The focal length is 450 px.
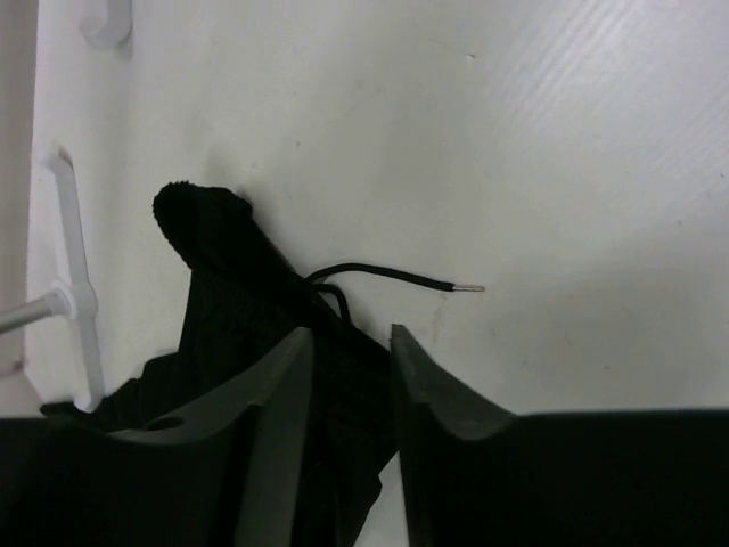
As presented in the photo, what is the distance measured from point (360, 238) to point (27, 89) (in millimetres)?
452

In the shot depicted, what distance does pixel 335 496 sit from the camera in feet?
0.935

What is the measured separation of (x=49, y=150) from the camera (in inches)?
19.44

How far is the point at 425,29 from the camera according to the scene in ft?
0.732

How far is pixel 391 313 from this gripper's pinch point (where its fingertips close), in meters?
0.143

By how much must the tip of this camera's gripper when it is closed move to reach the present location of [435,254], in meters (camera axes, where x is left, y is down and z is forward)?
(-0.045, -0.032, 0.110)

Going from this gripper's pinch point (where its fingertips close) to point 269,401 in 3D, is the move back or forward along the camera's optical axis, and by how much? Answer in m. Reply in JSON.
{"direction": "back", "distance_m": 0.062}

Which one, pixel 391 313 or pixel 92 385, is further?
pixel 92 385

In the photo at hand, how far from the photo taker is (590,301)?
21.8 cm

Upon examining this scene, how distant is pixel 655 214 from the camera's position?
19.2 cm

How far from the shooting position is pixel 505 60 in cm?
20.7

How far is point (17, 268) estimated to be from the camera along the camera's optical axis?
675mm

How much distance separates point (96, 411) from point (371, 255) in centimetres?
52.3

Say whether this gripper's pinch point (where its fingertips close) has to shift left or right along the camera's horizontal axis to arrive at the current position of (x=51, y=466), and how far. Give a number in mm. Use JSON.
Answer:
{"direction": "left", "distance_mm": 19}

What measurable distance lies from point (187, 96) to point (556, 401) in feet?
1.080

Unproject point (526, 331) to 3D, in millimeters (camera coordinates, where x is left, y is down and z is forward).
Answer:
(-86, 29, 241)

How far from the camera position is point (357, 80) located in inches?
9.98

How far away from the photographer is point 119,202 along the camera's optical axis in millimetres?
445

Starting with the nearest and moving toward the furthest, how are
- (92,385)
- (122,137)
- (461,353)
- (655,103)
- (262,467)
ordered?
(262,467)
(655,103)
(461,353)
(122,137)
(92,385)

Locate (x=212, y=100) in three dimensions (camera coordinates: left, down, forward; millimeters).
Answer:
(112, -128, 325)

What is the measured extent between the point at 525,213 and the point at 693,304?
82 mm

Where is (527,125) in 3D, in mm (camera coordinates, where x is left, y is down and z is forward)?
(-76, -71, 210)

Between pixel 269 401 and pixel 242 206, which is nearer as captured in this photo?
pixel 269 401

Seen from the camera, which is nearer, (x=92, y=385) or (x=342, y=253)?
(x=342, y=253)

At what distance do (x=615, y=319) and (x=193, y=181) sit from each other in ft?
1.042

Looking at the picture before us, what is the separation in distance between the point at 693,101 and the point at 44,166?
0.555 m

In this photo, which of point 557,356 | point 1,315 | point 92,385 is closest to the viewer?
point 557,356
